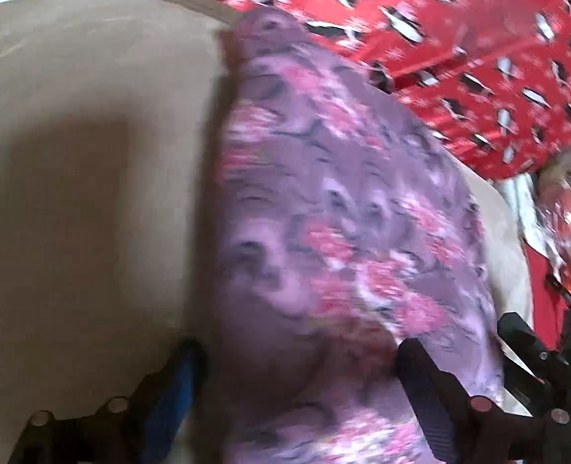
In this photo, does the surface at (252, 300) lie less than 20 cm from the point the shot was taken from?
yes
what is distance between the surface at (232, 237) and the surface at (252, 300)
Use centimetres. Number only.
2.2
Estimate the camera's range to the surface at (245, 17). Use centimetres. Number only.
15.5
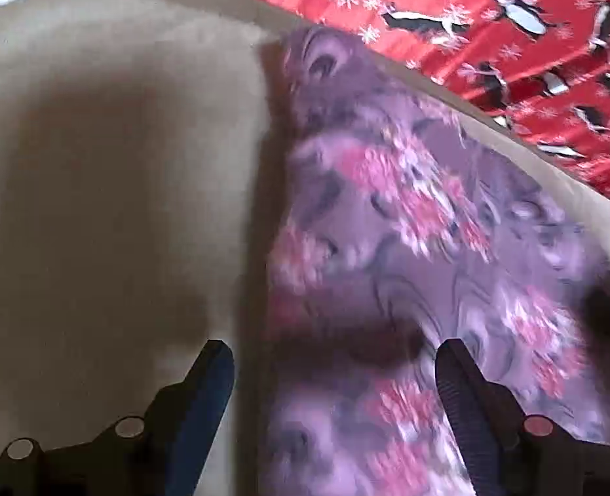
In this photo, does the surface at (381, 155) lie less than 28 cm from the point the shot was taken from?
yes
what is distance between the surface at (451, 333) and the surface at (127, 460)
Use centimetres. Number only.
11.1
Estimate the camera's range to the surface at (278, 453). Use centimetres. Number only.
11.3
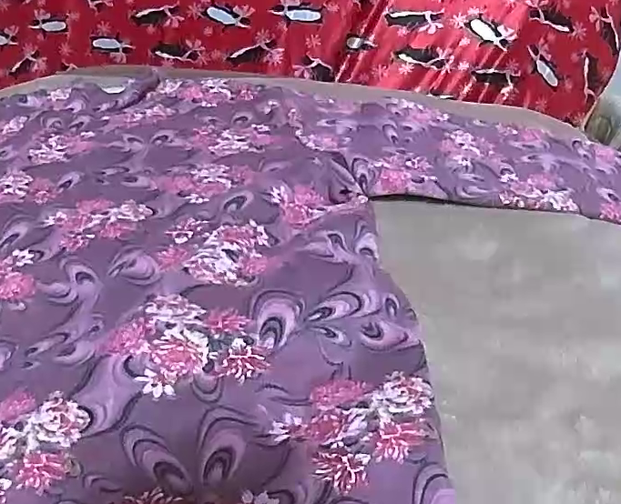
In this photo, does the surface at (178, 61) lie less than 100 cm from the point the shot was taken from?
yes
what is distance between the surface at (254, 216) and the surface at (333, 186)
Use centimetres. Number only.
6.1
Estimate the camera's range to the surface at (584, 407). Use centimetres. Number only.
23.7
